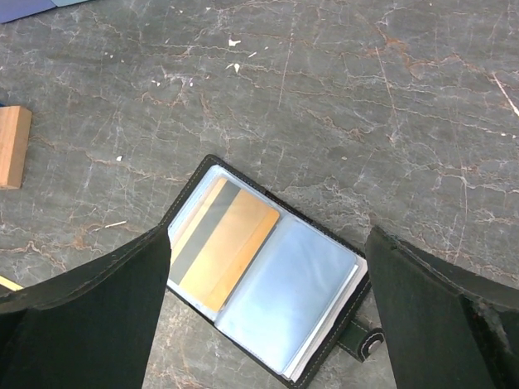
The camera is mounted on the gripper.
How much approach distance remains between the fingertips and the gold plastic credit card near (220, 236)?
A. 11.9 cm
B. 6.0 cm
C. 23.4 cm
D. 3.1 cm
B. 6.0 cm
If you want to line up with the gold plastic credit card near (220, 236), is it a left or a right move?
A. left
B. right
A. left
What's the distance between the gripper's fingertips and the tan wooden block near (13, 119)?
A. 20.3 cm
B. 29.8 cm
B. 29.8 cm
